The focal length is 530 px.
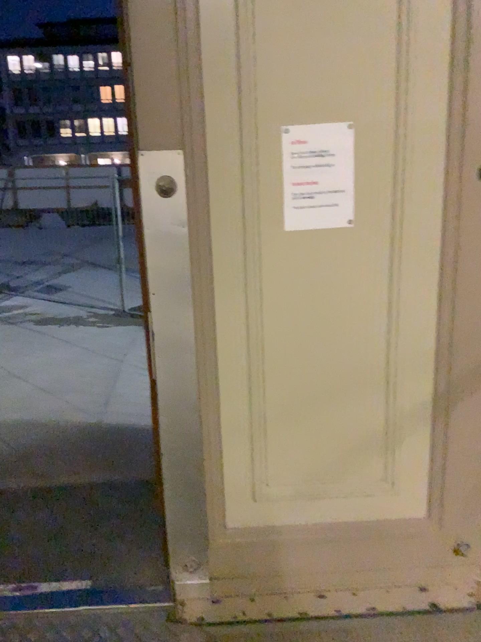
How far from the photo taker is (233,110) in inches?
59.4

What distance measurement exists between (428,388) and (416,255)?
17.2 inches

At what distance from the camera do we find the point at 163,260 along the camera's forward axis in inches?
63.0

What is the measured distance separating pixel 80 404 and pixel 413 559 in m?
2.78

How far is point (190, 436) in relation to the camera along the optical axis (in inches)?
68.3

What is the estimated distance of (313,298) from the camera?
165 centimetres

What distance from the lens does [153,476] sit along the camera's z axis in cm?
276

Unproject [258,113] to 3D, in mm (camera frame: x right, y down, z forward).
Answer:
(53, -572, 1515)

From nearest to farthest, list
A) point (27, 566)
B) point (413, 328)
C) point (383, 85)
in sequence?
point (383, 85)
point (413, 328)
point (27, 566)

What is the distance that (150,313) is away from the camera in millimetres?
1653

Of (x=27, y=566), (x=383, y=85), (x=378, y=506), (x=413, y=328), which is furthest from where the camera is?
(x=27, y=566)

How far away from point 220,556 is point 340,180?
1.31 metres

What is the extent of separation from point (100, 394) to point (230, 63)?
10.4 feet

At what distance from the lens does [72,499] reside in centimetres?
262

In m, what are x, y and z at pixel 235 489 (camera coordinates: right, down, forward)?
(-0.01, 0.59, 1.79)

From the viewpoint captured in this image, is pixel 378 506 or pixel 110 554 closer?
pixel 378 506

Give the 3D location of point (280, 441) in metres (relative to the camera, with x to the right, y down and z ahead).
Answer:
(0.14, 0.42, 1.76)

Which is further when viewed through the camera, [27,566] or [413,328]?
[27,566]

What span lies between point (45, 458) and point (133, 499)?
77 centimetres

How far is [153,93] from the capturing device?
1490mm

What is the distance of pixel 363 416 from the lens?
5.75 feet

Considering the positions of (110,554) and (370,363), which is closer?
(370,363)

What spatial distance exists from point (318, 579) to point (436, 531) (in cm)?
44
